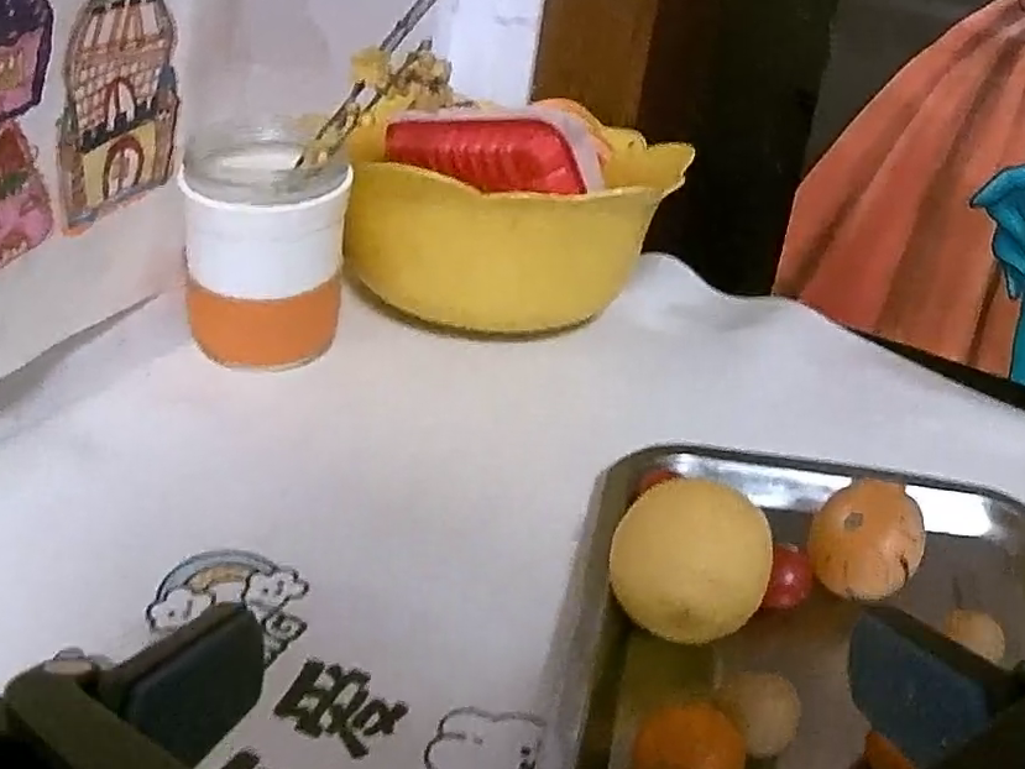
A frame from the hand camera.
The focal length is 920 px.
**Between the metal tray and the yellow fruit seen at (688, 550), which is further from where the shot was taken?**
The metal tray.

**I'm about to grab the yellow fruit seen at (688, 550). How wide is it?**
5.5 centimeters.

**Guess how far the yellow bowl is from the lens.**
45.0 centimeters.

